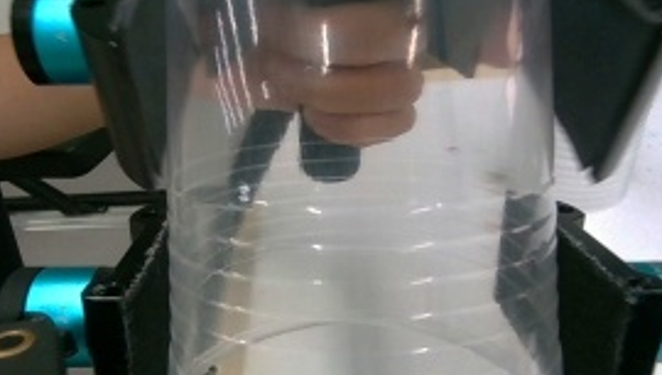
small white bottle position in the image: No small white bottle in this image.
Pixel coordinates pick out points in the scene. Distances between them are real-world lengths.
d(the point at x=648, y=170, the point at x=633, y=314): 33.8 centimeters.
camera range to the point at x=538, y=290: 9.0 centimeters.
